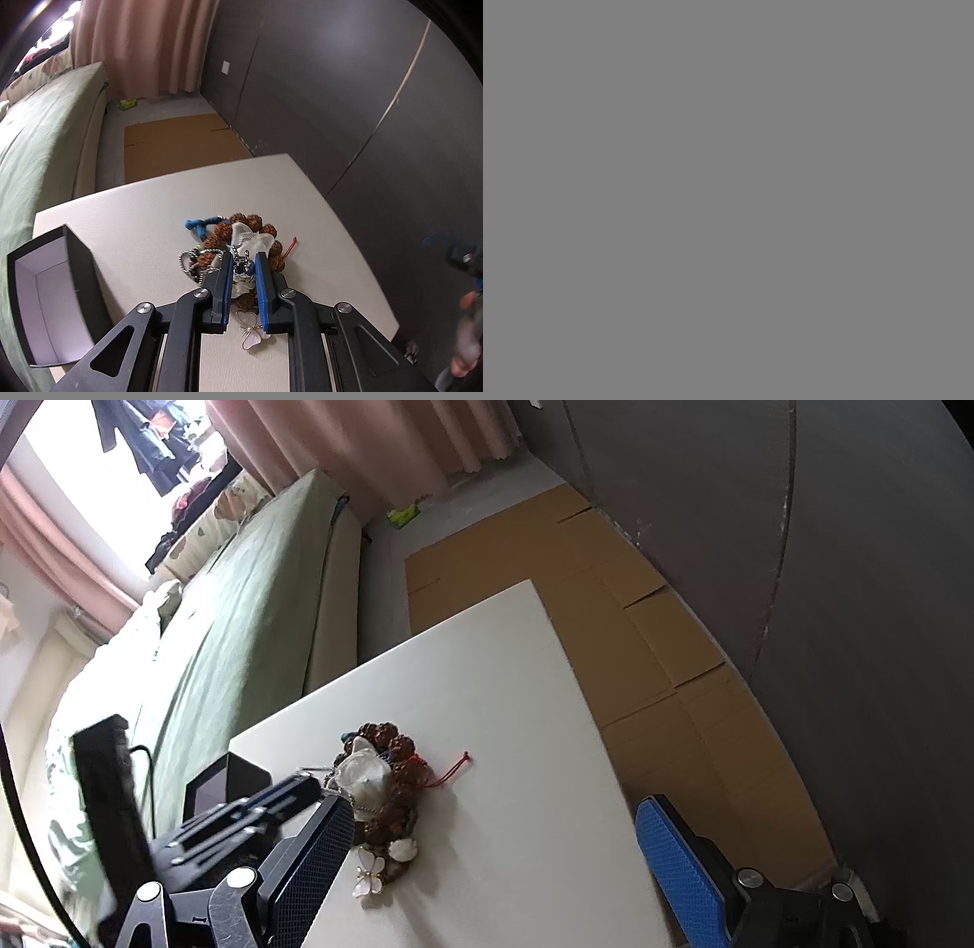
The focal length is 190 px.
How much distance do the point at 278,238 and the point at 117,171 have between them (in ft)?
2.83

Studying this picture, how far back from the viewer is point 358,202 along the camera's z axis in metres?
0.54

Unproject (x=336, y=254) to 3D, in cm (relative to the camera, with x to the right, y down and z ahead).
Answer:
(12.5, 6.1, 22.2)

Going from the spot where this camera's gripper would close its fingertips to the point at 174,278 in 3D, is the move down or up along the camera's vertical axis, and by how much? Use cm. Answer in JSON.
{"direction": "down", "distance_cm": 3.3}

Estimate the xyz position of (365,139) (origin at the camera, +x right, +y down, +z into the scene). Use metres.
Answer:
(0.376, -0.216, 0.451)

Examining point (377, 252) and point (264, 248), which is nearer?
point (264, 248)

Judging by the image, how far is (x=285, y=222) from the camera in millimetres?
235

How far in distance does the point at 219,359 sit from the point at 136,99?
1.62m

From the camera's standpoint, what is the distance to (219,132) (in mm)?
1076

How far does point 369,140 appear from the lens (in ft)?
1.44

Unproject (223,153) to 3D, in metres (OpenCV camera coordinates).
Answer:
(-0.103, -0.295, 0.959)

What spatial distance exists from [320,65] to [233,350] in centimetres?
77.8

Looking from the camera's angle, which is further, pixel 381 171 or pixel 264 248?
pixel 381 171

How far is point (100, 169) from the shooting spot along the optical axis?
0.72 metres

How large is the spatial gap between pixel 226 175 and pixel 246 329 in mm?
196

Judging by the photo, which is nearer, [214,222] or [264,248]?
[264,248]

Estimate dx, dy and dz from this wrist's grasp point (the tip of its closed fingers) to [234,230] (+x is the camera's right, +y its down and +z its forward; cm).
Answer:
(-0.8, -1.6, 4.5)

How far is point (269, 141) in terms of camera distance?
0.85m

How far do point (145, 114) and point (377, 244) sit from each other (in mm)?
1500

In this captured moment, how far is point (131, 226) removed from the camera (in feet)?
0.60

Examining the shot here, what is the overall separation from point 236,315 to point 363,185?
555 mm

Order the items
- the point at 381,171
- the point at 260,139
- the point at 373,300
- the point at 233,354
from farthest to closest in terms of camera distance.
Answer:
the point at 260,139 → the point at 381,171 → the point at 373,300 → the point at 233,354

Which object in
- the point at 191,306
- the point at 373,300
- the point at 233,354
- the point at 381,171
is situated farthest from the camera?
the point at 381,171

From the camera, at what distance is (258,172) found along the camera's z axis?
0.909ft

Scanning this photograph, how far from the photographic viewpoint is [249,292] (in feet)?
0.51

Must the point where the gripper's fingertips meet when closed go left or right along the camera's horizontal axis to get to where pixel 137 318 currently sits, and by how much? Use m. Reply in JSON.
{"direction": "left", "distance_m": 0.043}

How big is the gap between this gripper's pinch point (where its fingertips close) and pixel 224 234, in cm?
4.9
